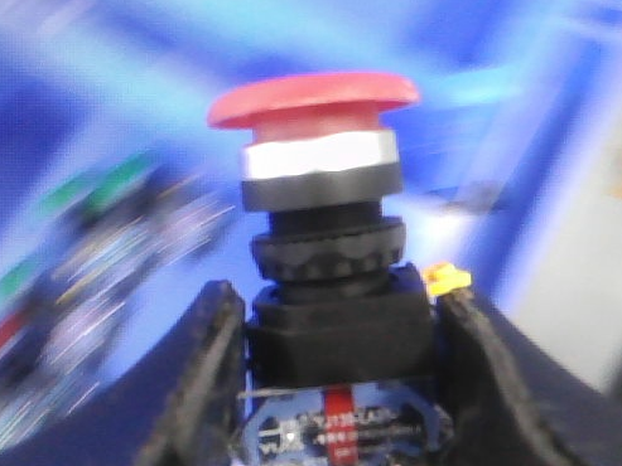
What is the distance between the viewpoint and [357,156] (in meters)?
0.10

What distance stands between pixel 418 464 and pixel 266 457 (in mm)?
26

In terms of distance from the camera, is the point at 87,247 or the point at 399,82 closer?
the point at 399,82

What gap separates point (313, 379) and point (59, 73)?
22.0cm

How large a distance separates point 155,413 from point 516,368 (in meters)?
0.05

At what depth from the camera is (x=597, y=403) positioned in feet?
0.26

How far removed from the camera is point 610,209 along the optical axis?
114.7cm

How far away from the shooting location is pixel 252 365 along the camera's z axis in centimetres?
11.6

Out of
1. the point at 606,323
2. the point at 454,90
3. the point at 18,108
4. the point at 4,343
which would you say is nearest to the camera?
the point at 454,90

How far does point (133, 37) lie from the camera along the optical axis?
0.29 m

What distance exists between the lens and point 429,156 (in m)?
0.28

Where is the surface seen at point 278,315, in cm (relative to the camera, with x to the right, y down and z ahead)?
(-0.6, 1.4, 10.8)

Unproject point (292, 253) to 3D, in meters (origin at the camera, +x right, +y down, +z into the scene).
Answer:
(-0.003, 0.003, 0.106)

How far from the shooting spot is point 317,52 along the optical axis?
25.4 cm

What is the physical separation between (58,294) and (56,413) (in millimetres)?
71

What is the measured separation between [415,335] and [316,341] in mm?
17

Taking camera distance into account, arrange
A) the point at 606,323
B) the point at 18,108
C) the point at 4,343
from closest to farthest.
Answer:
the point at 4,343
the point at 18,108
the point at 606,323

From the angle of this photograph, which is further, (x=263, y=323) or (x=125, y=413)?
(x=263, y=323)

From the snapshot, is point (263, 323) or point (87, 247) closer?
point (263, 323)

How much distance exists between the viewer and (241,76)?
28.5cm

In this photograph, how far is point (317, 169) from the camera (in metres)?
0.10

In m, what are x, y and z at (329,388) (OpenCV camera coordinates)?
(0.003, 0.026, 0.107)

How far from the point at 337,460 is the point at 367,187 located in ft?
0.15
